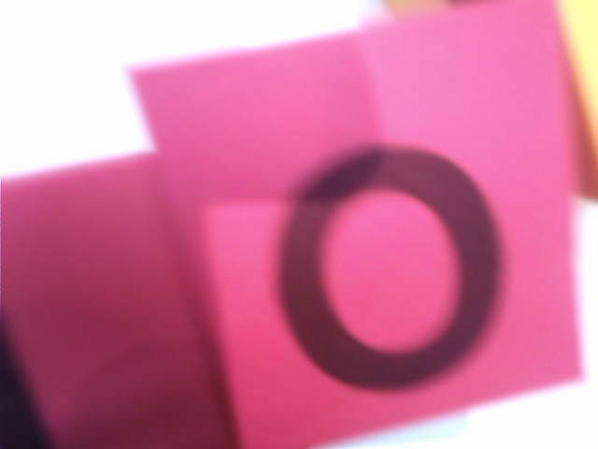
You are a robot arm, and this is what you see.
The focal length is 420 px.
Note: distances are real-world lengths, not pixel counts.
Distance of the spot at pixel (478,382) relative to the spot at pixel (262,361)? That's roughly 2.9cm.
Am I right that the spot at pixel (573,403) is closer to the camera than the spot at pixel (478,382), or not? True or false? False.
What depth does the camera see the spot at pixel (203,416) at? That's 5.2cm.
